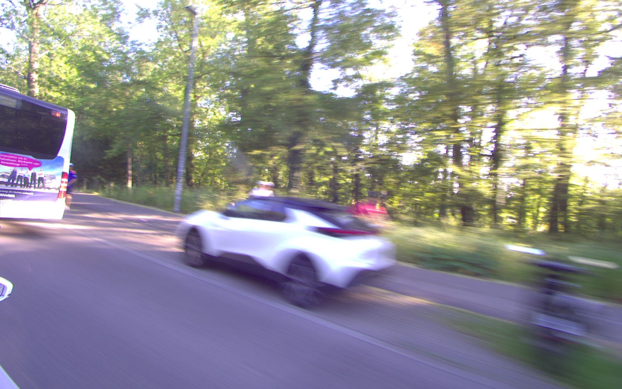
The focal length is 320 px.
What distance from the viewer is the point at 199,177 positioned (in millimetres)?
46751

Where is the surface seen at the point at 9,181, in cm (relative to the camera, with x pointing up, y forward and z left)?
(39, 598, 566)

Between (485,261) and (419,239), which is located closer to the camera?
(485,261)

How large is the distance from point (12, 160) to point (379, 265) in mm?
6930

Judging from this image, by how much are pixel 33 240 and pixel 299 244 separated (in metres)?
6.23

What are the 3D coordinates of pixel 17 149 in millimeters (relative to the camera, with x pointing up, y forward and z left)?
(964, 6000, 5527)

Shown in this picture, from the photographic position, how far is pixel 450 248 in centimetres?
852

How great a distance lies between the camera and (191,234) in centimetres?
630

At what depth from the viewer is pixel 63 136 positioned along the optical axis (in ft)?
21.5

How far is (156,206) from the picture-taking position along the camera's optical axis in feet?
51.8

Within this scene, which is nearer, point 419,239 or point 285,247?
point 285,247

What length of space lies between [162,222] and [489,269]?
10673mm

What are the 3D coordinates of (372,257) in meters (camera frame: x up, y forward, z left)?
(-0.78, 4.81, -0.90)

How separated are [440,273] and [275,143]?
7385mm

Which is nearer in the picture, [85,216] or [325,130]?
[325,130]

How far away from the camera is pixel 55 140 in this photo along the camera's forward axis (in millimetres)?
6508

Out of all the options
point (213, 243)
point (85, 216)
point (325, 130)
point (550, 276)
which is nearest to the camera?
point (550, 276)

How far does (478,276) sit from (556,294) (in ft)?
15.6

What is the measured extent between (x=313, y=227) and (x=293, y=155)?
8.33 metres

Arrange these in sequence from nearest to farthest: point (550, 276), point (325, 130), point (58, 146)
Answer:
1. point (550, 276)
2. point (58, 146)
3. point (325, 130)

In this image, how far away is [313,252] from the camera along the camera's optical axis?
4608 millimetres

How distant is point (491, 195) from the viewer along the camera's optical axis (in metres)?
15.4

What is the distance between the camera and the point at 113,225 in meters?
10.2
